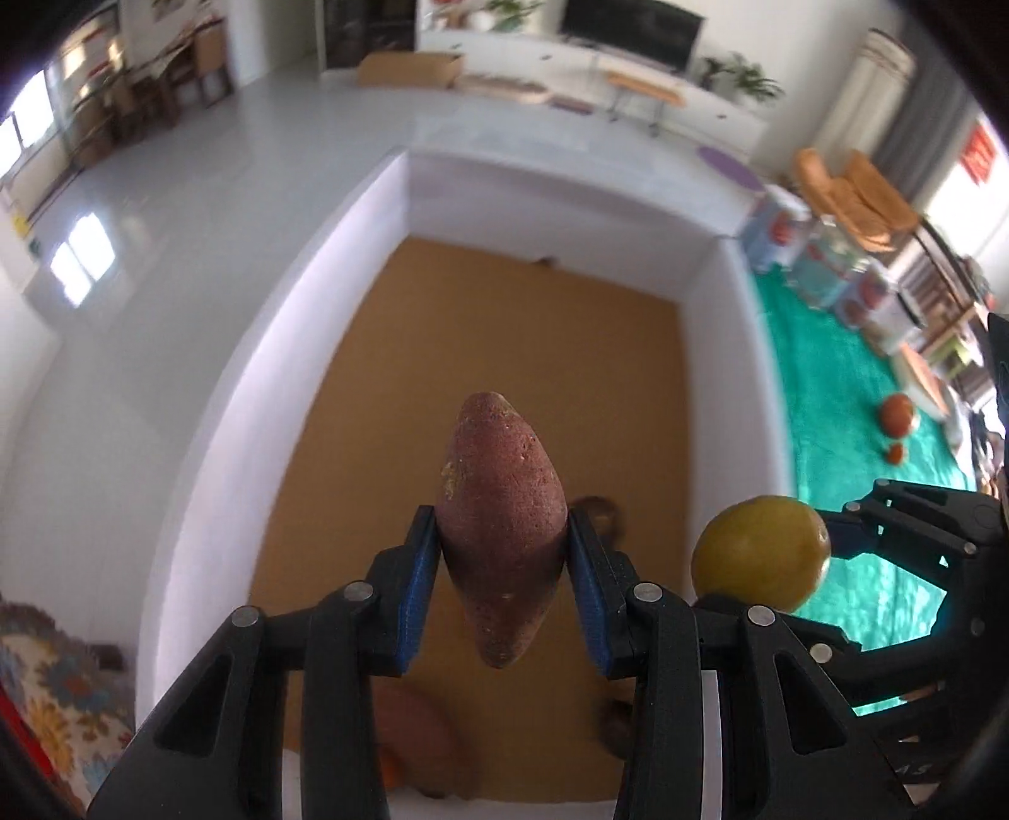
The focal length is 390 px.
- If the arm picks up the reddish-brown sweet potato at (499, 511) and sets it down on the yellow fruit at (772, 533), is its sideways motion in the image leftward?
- No.
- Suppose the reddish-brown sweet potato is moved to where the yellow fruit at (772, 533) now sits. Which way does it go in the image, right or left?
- Right.
